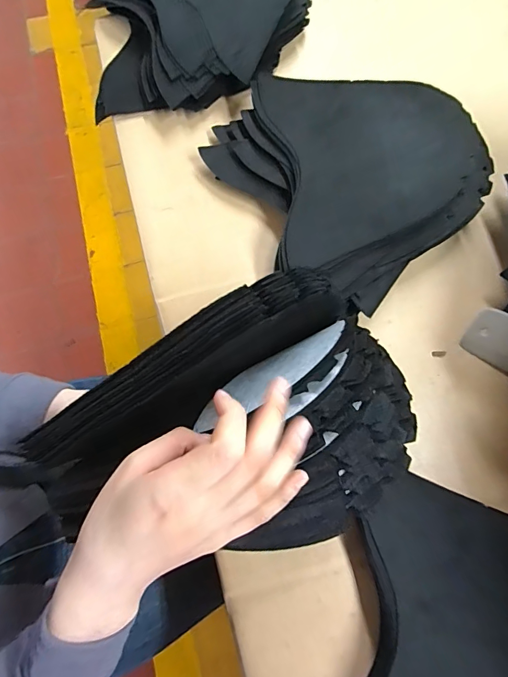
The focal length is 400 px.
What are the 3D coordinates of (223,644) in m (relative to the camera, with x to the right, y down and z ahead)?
(-0.075, 0.756, 1.002)

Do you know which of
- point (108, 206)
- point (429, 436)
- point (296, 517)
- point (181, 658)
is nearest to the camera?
point (296, 517)

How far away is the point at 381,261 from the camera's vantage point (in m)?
0.419

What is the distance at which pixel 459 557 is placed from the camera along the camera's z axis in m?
0.347

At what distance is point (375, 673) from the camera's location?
0.339 m

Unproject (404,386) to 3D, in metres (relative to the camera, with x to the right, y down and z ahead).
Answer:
(0.108, 0.034, 0.290)

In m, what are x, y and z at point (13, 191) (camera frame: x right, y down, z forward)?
(-0.829, -0.508, 1.368)

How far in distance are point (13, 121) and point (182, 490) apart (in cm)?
172.1

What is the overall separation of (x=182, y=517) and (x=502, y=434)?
348mm

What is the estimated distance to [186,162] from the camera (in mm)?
504

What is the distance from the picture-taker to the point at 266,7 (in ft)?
1.642

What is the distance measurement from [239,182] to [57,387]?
0.312m

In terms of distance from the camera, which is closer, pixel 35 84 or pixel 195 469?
pixel 195 469

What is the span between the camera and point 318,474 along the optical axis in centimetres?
25.6

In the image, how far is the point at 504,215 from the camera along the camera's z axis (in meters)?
0.481

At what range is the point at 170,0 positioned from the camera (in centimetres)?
51.1

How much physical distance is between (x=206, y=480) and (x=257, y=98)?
442 millimetres

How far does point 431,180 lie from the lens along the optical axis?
0.420m

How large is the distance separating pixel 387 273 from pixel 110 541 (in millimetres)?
347

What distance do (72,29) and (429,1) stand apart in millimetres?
1508

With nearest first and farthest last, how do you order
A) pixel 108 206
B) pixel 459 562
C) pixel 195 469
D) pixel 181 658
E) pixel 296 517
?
pixel 195 469 < pixel 296 517 < pixel 459 562 < pixel 181 658 < pixel 108 206

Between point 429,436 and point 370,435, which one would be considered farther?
point 429,436
